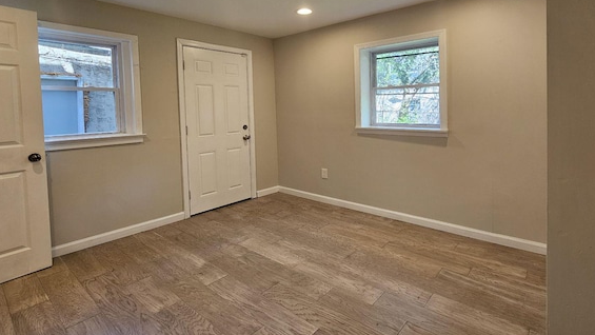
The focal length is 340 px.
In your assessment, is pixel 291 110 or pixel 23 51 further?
pixel 291 110

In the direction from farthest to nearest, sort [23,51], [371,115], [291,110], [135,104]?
1. [291,110]
2. [371,115]
3. [135,104]
4. [23,51]

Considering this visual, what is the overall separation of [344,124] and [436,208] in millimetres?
1416

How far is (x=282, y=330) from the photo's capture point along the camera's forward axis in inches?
73.4

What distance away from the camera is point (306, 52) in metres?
4.36

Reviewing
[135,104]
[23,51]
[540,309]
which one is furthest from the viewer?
[135,104]

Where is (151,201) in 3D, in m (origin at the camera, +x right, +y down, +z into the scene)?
(-1.56, 0.37, 3.58)

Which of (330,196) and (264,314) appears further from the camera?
(330,196)

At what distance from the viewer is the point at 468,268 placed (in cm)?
257

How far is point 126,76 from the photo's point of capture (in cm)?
333

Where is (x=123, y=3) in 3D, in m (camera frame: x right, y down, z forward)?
(-1.62, -1.52, 3.16)

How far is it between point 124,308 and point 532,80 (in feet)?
11.3

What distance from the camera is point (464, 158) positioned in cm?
318

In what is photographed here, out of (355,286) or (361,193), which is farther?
(361,193)

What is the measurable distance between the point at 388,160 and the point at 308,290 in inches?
77.1

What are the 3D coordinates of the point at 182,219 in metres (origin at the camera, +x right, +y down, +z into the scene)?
(-1.32, 0.60, 3.84)

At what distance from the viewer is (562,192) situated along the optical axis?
1.20 meters

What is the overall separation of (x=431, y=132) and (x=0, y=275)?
3776 millimetres

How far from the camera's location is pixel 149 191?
3.55 m

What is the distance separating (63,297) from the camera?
223 cm

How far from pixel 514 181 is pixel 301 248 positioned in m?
1.94

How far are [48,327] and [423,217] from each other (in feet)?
10.6

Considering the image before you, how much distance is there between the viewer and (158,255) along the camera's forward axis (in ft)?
9.51
